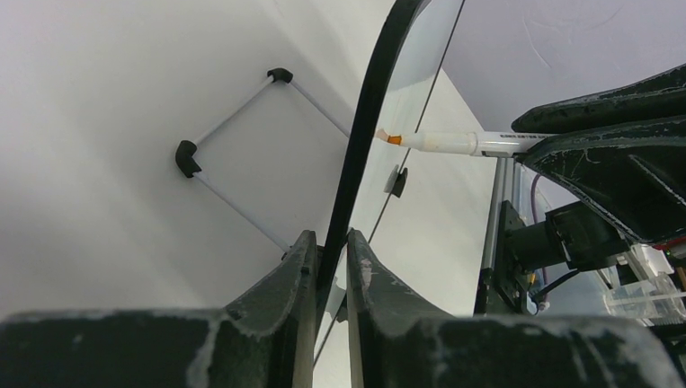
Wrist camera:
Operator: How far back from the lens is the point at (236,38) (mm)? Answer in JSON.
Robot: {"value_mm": 336}
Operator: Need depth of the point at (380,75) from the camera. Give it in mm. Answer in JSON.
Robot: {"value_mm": 87}
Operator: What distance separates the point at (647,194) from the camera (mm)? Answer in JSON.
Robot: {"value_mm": 161}
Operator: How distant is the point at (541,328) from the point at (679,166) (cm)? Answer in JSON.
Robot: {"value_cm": 15.7}
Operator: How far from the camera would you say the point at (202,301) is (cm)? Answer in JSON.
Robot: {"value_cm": 22.8}
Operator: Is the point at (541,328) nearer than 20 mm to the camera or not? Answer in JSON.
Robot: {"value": false}
